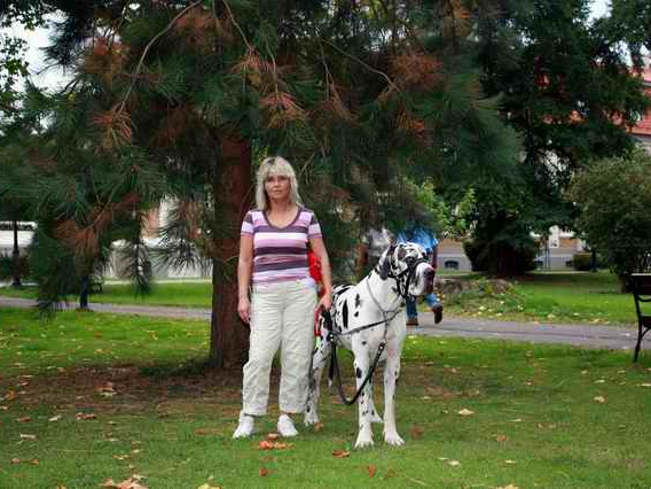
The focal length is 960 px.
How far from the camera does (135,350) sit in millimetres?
13019

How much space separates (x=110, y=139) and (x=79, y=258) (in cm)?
96

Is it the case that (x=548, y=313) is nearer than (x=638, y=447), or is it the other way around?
(x=638, y=447)

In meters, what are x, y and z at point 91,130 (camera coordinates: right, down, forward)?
(-1.76, -0.86, 7.25)

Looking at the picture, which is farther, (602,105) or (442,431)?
(602,105)

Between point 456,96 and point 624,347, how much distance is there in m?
5.61

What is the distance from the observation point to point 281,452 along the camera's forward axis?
586cm

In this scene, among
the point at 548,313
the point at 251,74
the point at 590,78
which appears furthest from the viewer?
the point at 590,78

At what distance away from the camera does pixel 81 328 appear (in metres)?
16.5

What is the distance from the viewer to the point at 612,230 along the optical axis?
73.2ft

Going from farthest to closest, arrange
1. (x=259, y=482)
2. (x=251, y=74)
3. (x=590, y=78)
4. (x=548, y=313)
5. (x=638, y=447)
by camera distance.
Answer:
1. (x=590, y=78)
2. (x=548, y=313)
3. (x=251, y=74)
4. (x=638, y=447)
5. (x=259, y=482)

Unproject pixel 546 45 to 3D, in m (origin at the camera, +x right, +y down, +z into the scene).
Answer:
(7.28, -6.56, 31.65)

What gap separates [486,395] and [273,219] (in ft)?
10.3

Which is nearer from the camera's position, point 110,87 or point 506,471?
point 506,471

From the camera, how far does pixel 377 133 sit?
339 inches

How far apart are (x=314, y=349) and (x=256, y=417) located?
636mm

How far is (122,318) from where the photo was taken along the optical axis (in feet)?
59.3

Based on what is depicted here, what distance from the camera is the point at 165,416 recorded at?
758 cm

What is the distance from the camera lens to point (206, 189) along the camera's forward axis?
26.3ft

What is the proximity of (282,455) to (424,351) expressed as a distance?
6.75m

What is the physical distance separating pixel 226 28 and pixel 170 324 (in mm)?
9751

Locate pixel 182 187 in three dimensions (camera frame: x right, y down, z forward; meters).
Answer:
(-1.11, -0.44, 7.47)

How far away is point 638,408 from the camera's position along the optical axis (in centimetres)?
762
